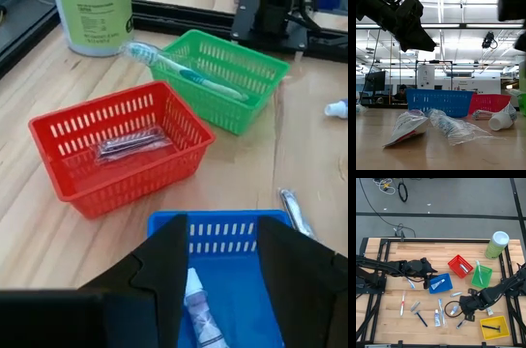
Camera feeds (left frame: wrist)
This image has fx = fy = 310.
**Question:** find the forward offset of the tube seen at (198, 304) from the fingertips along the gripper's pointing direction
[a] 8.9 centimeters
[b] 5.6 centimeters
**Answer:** a

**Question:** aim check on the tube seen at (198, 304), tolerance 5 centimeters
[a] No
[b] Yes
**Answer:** a

